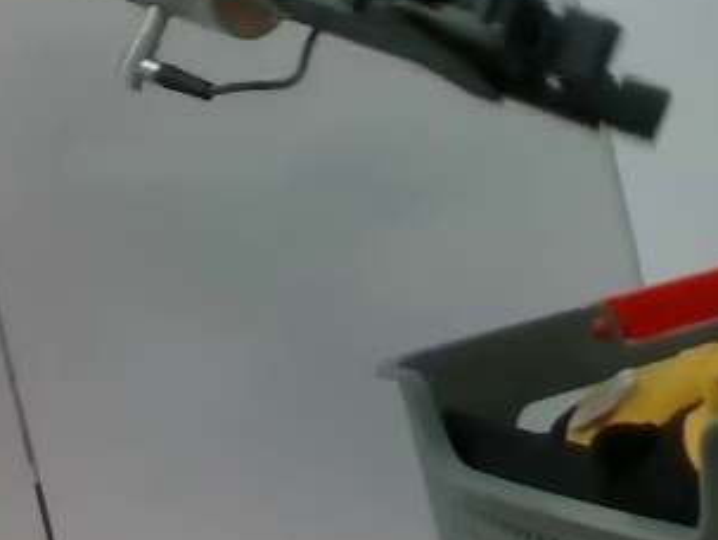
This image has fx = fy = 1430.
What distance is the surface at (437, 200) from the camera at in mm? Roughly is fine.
864
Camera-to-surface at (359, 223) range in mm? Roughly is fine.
845
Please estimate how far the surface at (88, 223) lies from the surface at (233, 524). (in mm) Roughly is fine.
184
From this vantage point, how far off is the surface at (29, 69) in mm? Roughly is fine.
781
